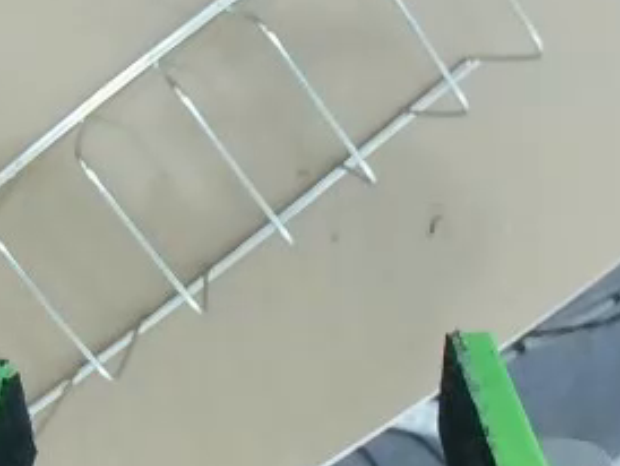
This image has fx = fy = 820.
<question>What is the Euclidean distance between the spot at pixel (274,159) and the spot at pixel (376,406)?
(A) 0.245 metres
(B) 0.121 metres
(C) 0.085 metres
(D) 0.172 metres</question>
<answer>B</answer>
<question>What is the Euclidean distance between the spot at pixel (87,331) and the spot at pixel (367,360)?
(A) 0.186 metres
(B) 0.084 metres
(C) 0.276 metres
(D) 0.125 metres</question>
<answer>D</answer>
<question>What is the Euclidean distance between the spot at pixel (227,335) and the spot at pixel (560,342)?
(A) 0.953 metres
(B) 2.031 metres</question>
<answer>A</answer>
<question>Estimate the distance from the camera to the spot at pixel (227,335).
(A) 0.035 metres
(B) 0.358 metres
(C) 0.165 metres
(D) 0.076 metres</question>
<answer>B</answer>
